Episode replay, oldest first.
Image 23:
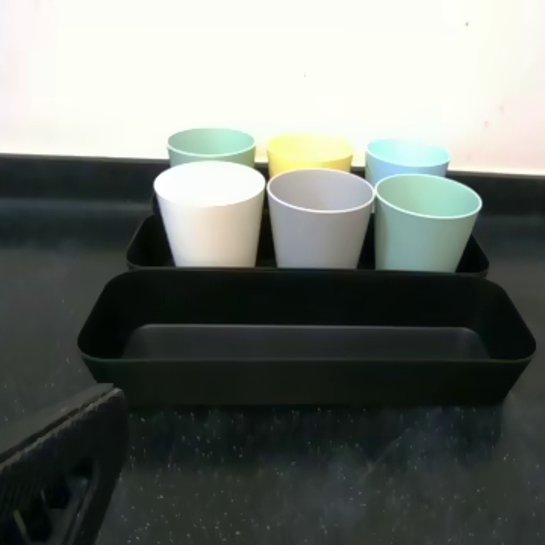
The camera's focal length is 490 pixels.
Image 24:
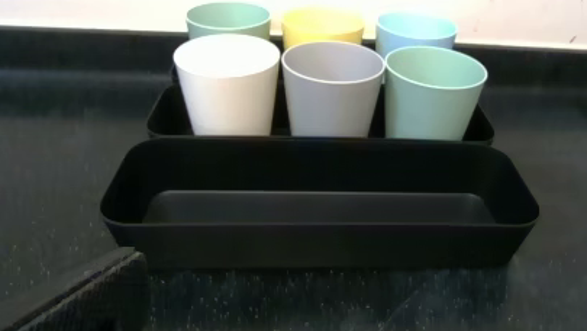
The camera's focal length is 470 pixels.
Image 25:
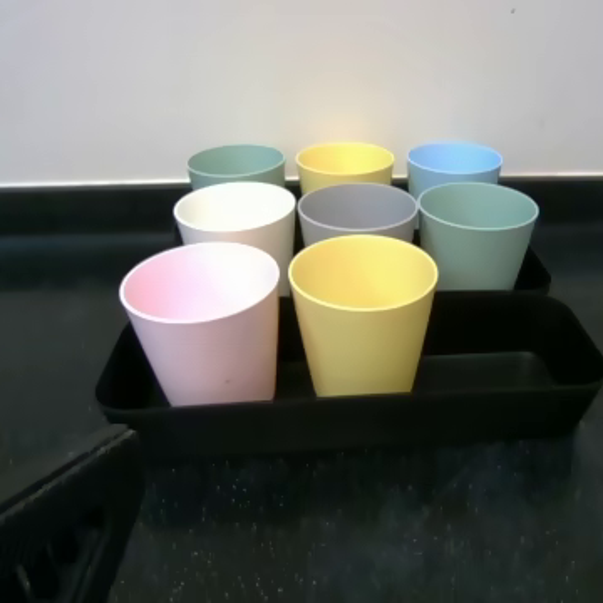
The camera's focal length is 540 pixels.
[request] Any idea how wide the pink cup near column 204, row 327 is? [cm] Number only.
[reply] 6.8
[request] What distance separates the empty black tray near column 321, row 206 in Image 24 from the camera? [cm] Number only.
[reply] 34.4
